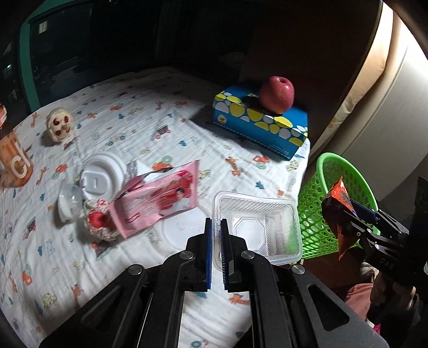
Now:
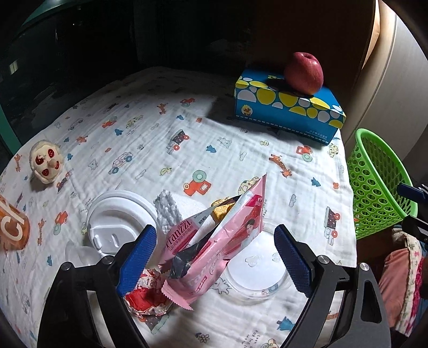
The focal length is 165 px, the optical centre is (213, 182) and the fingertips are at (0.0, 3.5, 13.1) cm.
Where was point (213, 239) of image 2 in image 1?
[145, 185]
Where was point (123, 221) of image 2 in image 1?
[104, 171]
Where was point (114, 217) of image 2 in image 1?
[99, 167]
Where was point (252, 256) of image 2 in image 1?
[183, 222]
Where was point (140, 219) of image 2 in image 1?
[115, 172]
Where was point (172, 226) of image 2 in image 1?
[131, 178]
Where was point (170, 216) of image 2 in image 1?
[132, 173]
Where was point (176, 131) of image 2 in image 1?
[162, 125]
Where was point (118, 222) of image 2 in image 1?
[100, 171]
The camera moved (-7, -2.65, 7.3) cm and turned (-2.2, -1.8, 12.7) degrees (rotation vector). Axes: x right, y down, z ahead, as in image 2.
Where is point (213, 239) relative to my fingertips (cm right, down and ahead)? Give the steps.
Match in image 1: (145, 185)
Lens distortion: too large to triangulate
Estimated depth ≈ 10.9 cm
Right of the camera ≈ 0.0 cm
Down from the camera ≈ 4.0 cm
Offset = (right, down, depth) − fingertips = (0.0, 4.0, 10.9) − (0.0, 3.5, 13.1) = (0.0, 0.5, -2.2) cm
Would the fingertips close on that exact spot? yes
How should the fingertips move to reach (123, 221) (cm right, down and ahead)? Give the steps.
Match in image 1: (104, 171)
Lens distortion: large, but it has little effect on this depth
Corrected for the turn = (104, 171) rotated by (2.2, 1.8, -12.7) degrees = (111, 188)
Shift in y = 188 − 221 = -33 px
Pixels from centre = 188 − 182 = 6 px
Depth = (focal length × move down − pixels from centre × move ahead) ÷ shift = (165 × (-2.65) − 6 × 7.3) ÷ (-33) = (-437.25 − 43.8) ÷ (-33) = -481.05 ÷ (-33) = 14.6 cm
Right of the camera ≈ -9.1 cm
Down from the camera ≈ 4.0 cm
Offset = (right, down, depth) − fingertips = (-9.1, 4.0, 14.6) − (0.0, 3.5, 13.1) = (-9.1, 0.5, 1.5) cm
Would the fingertips close on that exact spot? no
